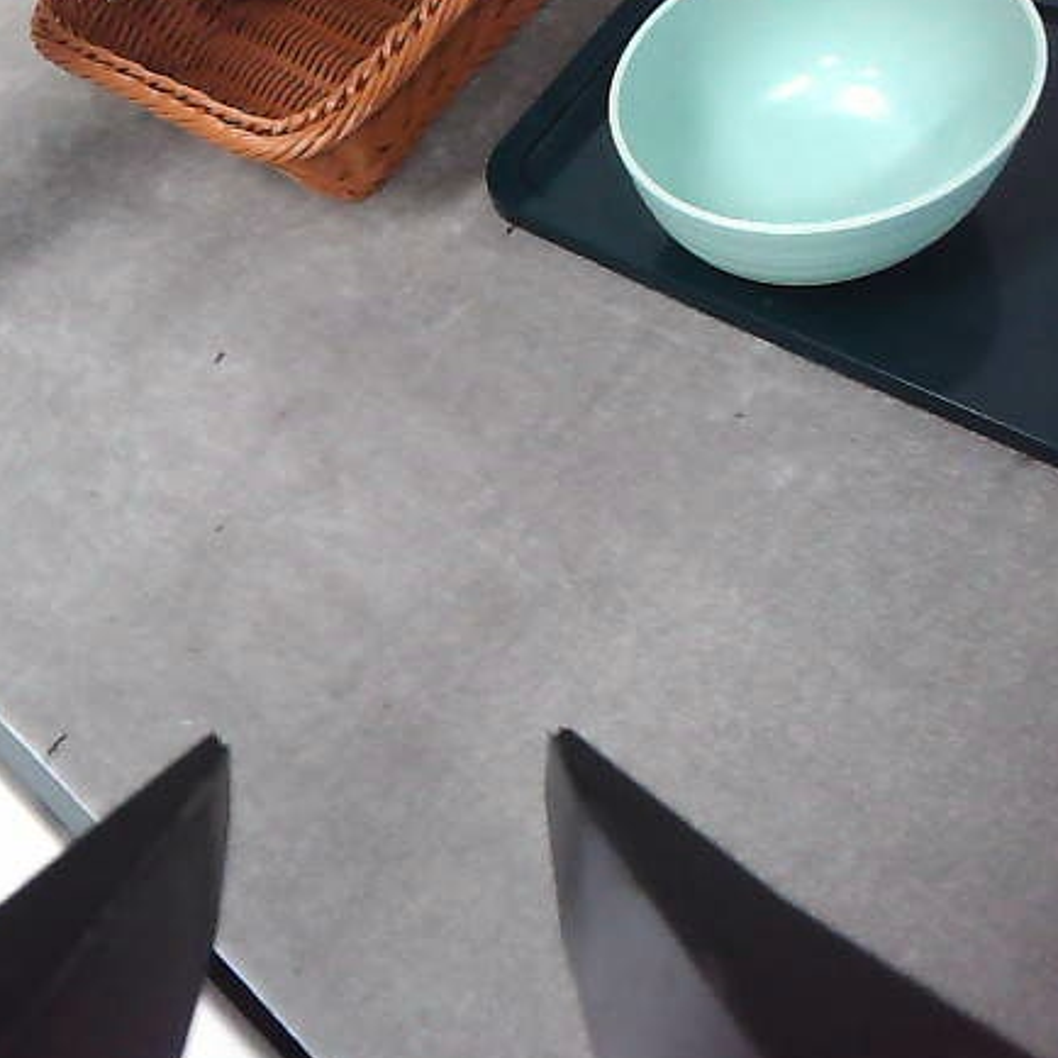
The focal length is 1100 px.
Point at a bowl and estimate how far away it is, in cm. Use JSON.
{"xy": [832, 93], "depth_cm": 37.7}
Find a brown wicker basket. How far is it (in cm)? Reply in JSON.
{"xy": [318, 59], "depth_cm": 48.4}
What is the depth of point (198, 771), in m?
0.111
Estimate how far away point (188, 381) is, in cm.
43.3
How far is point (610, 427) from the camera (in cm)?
36.1
